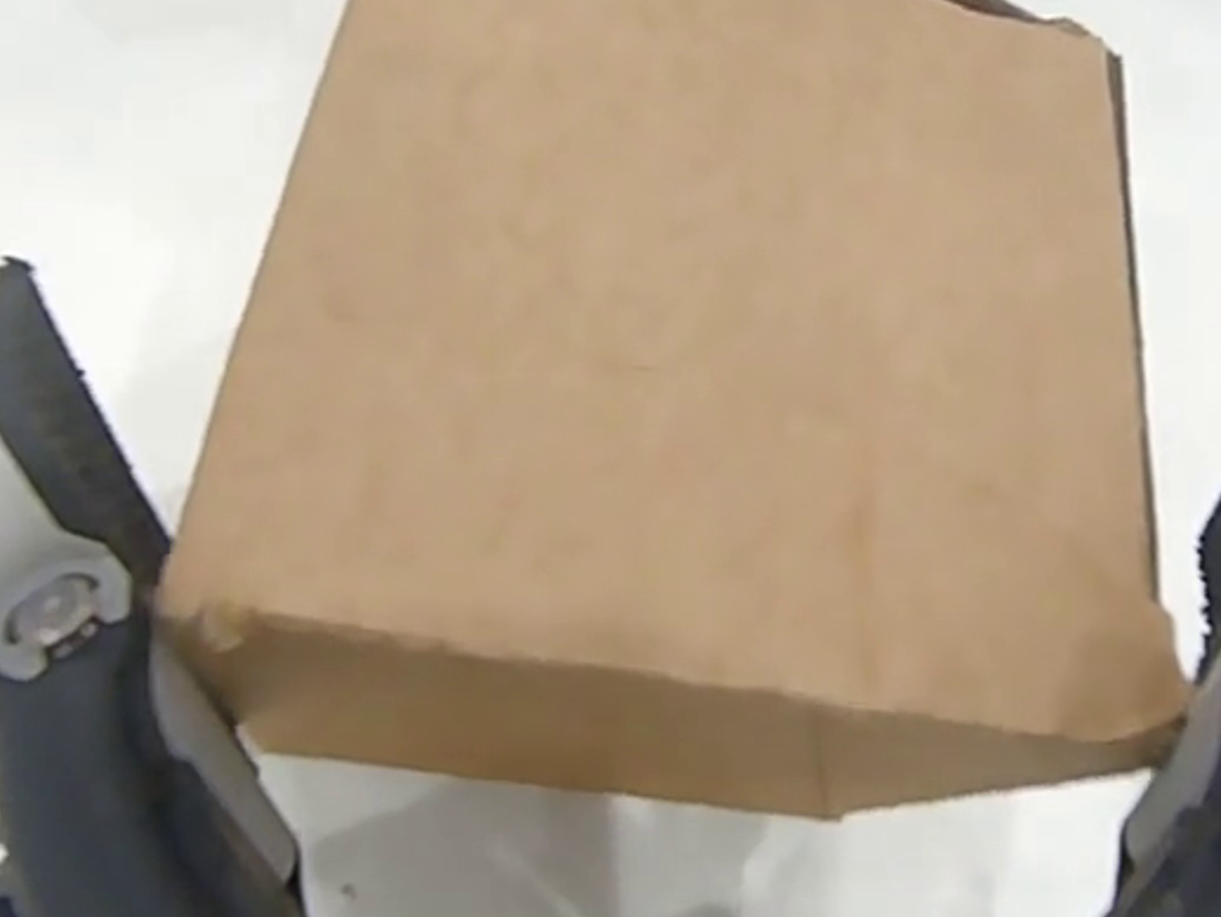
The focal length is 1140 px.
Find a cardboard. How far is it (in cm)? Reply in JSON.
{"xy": [672, 416], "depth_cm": 9.2}
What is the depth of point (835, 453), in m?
0.10
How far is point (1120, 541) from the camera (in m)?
0.10
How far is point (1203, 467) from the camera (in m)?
0.21
